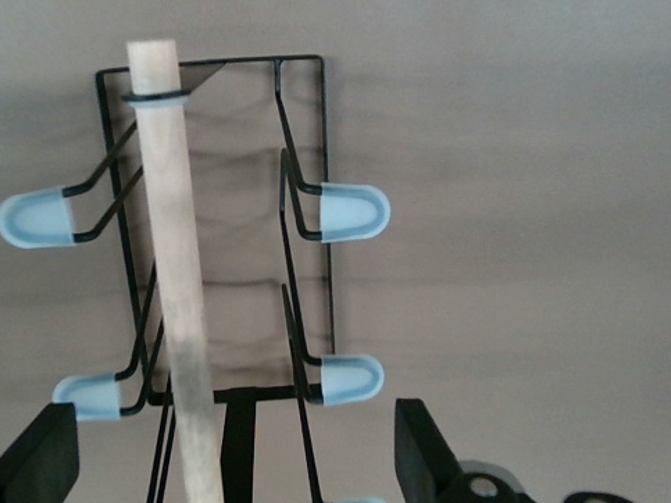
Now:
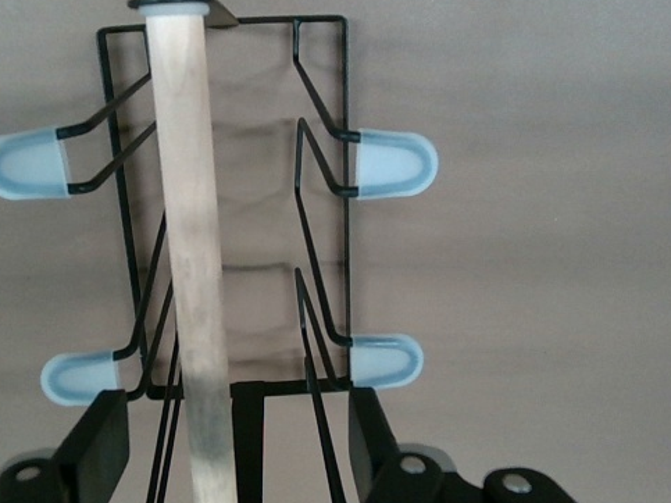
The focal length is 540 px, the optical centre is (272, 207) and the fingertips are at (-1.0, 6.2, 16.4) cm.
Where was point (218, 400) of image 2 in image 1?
[204, 416]
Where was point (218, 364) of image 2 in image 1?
[203, 387]
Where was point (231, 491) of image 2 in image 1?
[217, 492]
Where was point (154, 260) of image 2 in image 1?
[151, 283]
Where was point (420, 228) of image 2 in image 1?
[397, 245]
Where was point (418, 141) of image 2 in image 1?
[373, 192]
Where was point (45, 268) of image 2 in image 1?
[50, 288]
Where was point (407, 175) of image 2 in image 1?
[364, 221]
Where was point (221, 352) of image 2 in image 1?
[206, 377]
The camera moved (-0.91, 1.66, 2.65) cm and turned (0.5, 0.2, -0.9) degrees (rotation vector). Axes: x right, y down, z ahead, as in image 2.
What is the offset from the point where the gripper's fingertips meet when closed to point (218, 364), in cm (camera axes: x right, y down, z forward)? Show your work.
Same point in image 1: (203, 387)
Lens distortion: small
Without the rotation = (203, 387) rotated by (-0.5, -0.2, 0.9) degrees = (198, 391)
Parallax in y = 391 - 364 = 27 px
Pixels from centre = 391 - 207 = 184 px
Depth = (focal length * move down - pixels from centre * move ahead) / parallax = (540 * 1.66 - 184 * 2.65) / 27 = (896.4 - 487.6) / 27 = 408.8 / 27 = 15.1 cm
Right of the camera = (x - centre x) * depth / focal length = (218 - 272) * 15.1 / 540 = -1.5 cm
Down from the camera = (y - centre y) * depth / focal length = (364 - 207) * 15.1 / 540 = 4.4 cm
Offset = (right, down, depth) - fingertips = (-1.5, 4.4, 15.1) - (-1.0, 6.2, 16.4) = (-0.5, -1.8, -1.3) cm
Would the fingertips close on that exact spot? no
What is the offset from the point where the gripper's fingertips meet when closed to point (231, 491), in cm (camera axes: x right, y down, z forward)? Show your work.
Same point in image 1: (217, 492)
Lens distortion: small
Without the rotation = (217, 492) rotated by (-0.5, -0.2, 0.9) degrees = (210, 497)
Parallax in x = 210 - 231 = -21 px
Pixels from centre = 210 - 272 = -62 px
Depth = (focal length * move right - pixels from centre * move ahead) / parallax = (540 * (-0.91) - (-62) * 2.65) / (-21) = (-491.4 - (-164.3)) / (-21) = -327.1 / (-21) = 15.6 cm
Right of the camera = (x - centre x) * depth / focal length = (231 - 272) * 15.6 / 540 = -1.2 cm
Down from the camera = (y - centre y) * depth / focal length = (491 - 207) * 15.6 / 540 = 8.2 cm
Offset = (right, down, depth) - fingertips = (-1.2, 8.2, 15.6) - (-1.0, 6.2, 16.4) = (-0.2, 2.0, -0.8) cm
Would the fingertips close on that exact spot? no
